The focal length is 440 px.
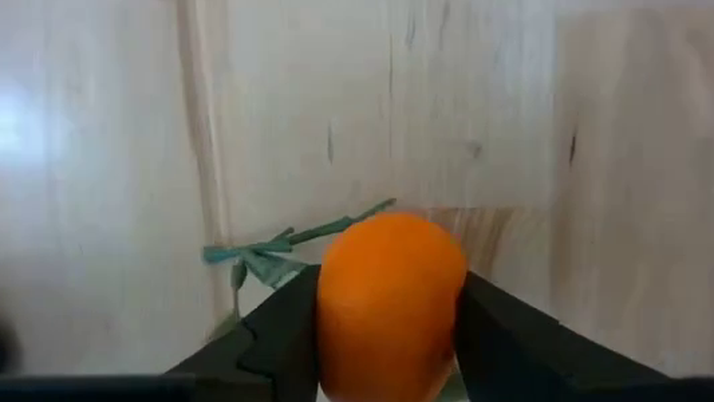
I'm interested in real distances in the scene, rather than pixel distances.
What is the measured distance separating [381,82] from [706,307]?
10.3 cm

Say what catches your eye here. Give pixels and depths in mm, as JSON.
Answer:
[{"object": "green leaf", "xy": [276, 249], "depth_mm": 130}, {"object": "small orange fruit", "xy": [391, 316], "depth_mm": 80}]

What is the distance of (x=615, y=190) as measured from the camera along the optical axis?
11.2cm

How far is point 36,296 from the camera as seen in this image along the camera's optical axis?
0.148m

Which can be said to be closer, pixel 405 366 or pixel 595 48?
pixel 405 366

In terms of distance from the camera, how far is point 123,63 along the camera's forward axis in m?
0.130

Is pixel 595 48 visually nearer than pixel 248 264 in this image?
Yes

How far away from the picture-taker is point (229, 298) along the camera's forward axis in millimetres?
135

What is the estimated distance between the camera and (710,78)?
105 mm

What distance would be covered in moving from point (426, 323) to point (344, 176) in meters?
0.054

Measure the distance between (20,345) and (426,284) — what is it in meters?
0.156

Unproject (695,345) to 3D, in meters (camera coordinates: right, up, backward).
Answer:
(0.089, -0.038, -0.114)

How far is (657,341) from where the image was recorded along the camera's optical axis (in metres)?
0.115

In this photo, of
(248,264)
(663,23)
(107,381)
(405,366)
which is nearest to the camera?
(107,381)

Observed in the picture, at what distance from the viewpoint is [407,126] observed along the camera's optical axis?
0.389ft

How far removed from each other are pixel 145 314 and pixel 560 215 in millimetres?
131

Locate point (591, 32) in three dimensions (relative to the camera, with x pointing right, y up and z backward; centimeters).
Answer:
(5.8, 4.1, -10.8)

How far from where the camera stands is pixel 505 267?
0.119m
